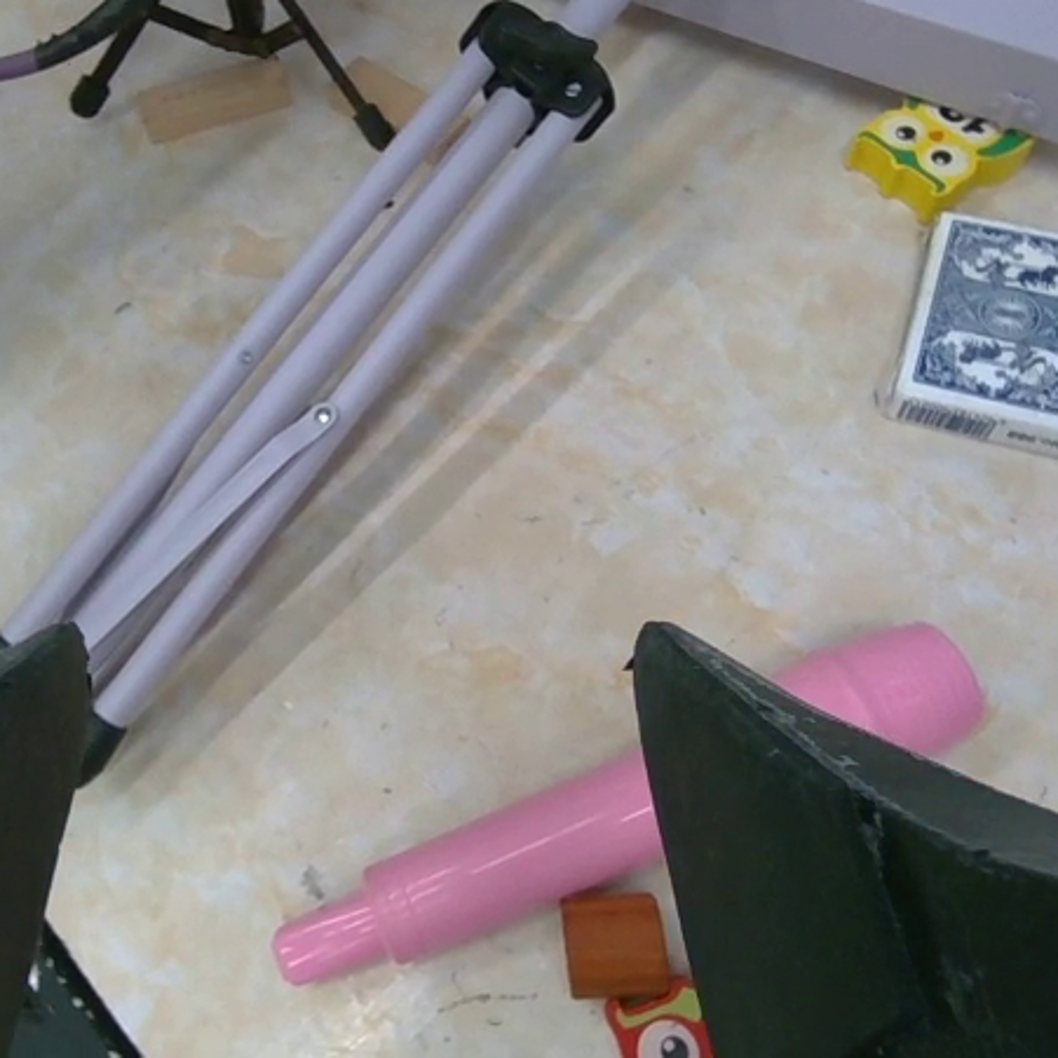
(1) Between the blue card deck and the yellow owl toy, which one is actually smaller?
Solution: the yellow owl toy
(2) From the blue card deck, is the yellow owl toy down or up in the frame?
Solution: up
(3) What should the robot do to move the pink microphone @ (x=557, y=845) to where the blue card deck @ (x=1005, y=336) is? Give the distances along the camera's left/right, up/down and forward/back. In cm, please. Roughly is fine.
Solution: 18 cm right; 17 cm up; 6 cm forward
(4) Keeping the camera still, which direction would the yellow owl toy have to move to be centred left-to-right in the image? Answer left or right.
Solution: left
